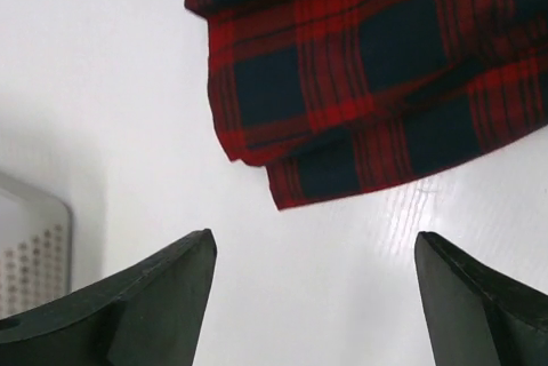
Is the red-and-navy cloth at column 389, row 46 sitting left or right of the fingertips? Answer in a sentence.
=> The side of the gripper that the red-and-navy cloth is on is the right.
How far should the hand move laterally to line up with the white basket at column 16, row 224? Answer in a sentence.
=> Laterally, the white basket lies away from the gripper tips by 24.1 cm to the left.
Along the gripper's pointing direction, how far is the fingertip plane from the red-and-navy cloth? Answer in a sentence.
=> Measured along the approach axis, the fingertips are short of the red-and-navy cloth by 13.9 cm.
